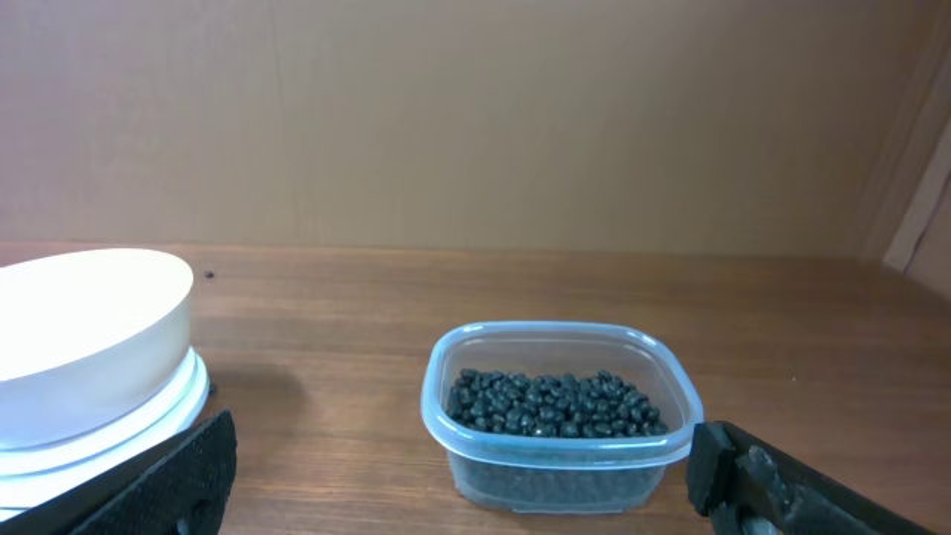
1. Report fingertip-to-tiny round black beads at [557, 404] range. Give it in cm. Use a full sentence.
The gap between the jaw tips and the tiny round black beads at [557, 404] is about 20.9 centimeters.
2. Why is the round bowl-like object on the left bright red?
It isn't red; it's white.
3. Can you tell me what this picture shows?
A clear plastic container partly filled with small dark bean-like pieces sits on a brown wooden surface between two black gripper fingers, with a round white bowl-like object at the left.
